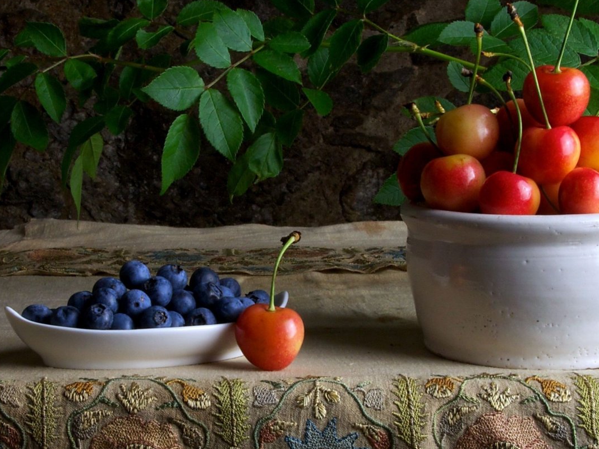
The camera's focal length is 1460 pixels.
The single cherry on cloth at [271, 327] measures 2.7 cm across.
The actual length of the single cherry on cloth at [271, 327] is close to 5.5 cm.
The real-world length of the white oval dish comes to approximately 10.7 cm.
